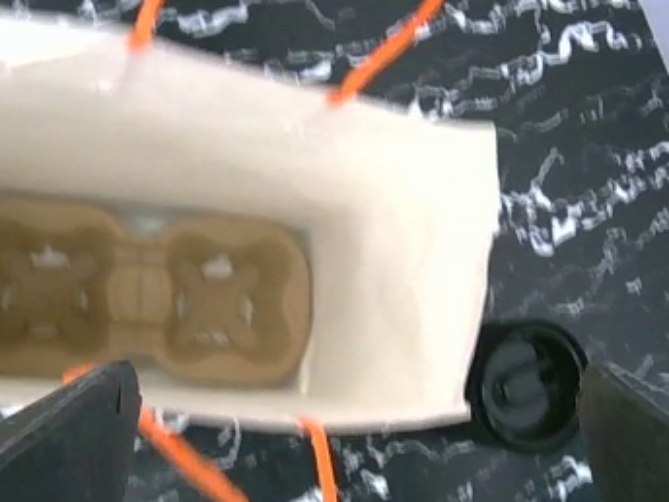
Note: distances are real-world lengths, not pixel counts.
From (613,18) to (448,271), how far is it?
1.614 ft

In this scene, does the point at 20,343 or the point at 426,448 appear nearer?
the point at 20,343

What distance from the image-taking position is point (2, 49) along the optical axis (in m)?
0.26

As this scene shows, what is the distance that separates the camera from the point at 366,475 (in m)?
0.54

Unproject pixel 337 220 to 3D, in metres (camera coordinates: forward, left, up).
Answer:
(0.452, -0.002, 0.018)

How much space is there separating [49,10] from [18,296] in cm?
19.3

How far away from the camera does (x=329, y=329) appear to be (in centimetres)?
46.6

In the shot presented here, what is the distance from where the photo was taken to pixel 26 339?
1.537ft

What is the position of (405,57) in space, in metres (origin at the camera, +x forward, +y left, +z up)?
(0.607, -0.057, 0.153)

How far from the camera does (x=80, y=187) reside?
0.45 m

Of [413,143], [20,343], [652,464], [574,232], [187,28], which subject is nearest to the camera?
[652,464]

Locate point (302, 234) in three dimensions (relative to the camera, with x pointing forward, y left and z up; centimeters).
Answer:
(50.6, 2.1, 1.1)

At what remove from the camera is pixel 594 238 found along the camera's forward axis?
0.64 m

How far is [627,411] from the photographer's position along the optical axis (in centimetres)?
11.8

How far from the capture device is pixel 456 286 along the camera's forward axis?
0.974 feet

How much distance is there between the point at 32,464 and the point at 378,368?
0.28 m

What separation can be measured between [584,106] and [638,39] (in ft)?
0.33

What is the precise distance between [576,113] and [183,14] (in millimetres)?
338

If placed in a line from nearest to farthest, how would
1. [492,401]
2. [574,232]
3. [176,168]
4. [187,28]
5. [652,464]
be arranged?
[652,464] < [176,168] < [492,401] < [187,28] < [574,232]

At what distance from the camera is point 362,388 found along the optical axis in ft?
1.27

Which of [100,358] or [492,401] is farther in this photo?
[492,401]

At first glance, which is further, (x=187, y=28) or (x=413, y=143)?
(x=187, y=28)

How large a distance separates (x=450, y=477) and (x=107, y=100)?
0.38 metres
